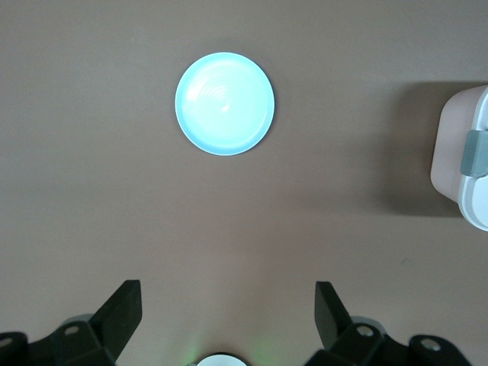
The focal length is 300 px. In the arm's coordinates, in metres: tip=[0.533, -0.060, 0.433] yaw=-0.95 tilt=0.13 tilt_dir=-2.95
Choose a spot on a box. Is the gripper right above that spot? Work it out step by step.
Box: at (463, 157)
Spot straight below the gripper: (253, 171)
Error right in the image ≈ 0.312 m
Error up in the image ≈ 0.040 m
Image right, in the arm's axes = (cos(yaw), sin(yaw)) = (cos(-0.95), sin(-0.95)) = (0.582, -0.813)
Image up, in the arm's axes = (-sin(yaw), cos(yaw)) = (0.813, 0.582)
Move = error right × image right + error up × image up = 0.312 × (0.582, -0.813) + 0.040 × (0.813, 0.582) = (0.214, -0.230) m
New position = tip + move = (0.533, -0.060) + (0.214, -0.230) = (0.747, -0.290) m
Length of the move = √(0.214² + (-0.230)²) = 0.314 m
Lined up (within 0.02 m)? 0.314 ≥ 0.02, so no
